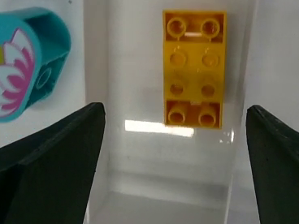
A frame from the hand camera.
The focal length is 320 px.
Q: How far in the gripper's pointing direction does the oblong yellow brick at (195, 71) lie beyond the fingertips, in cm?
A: 2.1 centimetres
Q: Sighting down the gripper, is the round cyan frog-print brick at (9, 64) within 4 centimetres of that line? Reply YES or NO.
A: NO
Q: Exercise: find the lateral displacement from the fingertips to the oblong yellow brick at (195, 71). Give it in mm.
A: right: 11 millimetres
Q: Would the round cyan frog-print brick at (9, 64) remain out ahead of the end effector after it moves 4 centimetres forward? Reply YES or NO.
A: NO
